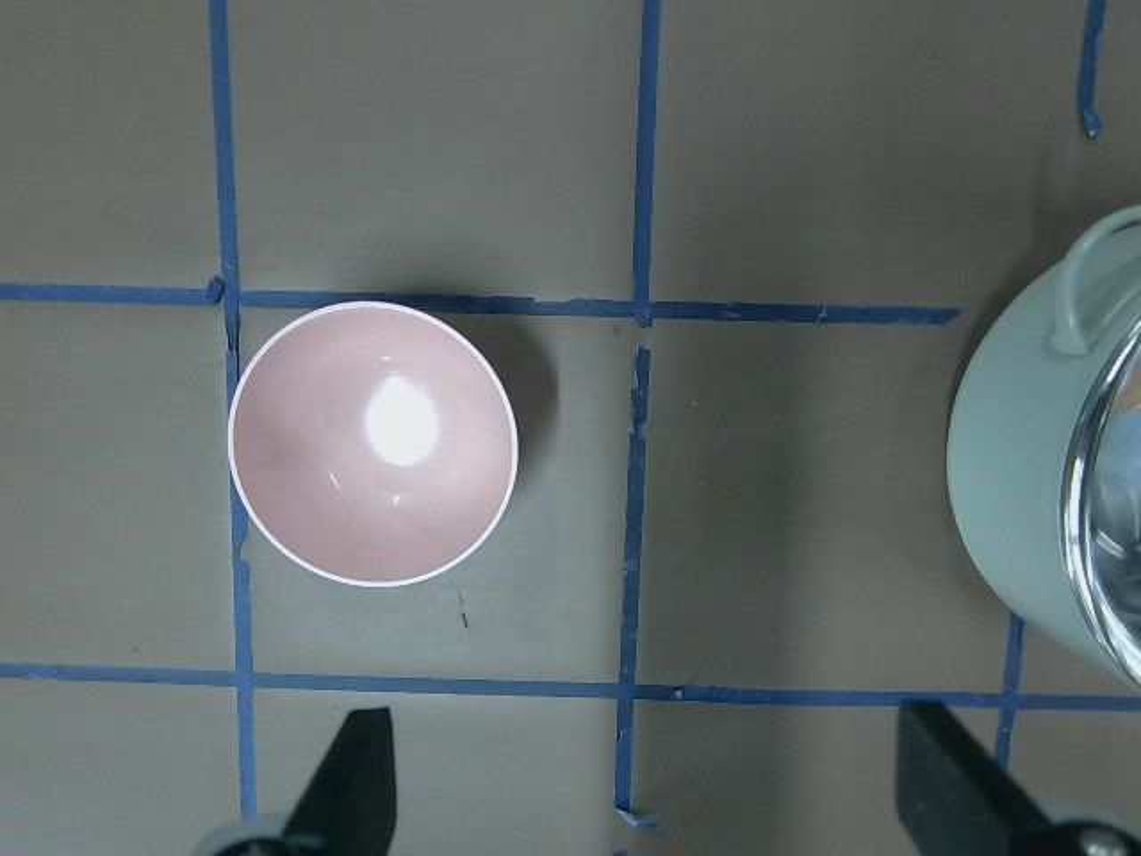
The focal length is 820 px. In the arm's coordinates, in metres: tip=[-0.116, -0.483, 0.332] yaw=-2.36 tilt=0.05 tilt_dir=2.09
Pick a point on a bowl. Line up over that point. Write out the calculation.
Bowl: pixel (375, 441)
Spot straight below the gripper: (604, 440)
Error right in the picture ≈ -0.135 m
Error up in the picture ≈ 0.002 m
Picture right, in the arm's axes = (cos(yaw), sin(yaw)) = (cos(-2.36), sin(-2.36)) = (-0.710, -0.704)
Picture up, in the arm's axes = (-sin(yaw), cos(yaw)) = (0.704, -0.710)
Move = error right × picture right + error up × picture up = -0.135 × (-0.710, -0.704) + 0.002 × (0.704, -0.710) = (0.097, 0.094) m
Target = tip + move = (-0.116, -0.483) + (0.097, 0.094) = (-0.019, -0.389) m
Length of the move = √(0.097² + 0.094²) = 0.135 m
Already lined up (within 0.02 m)? 0.135 ≥ 0.02, so no
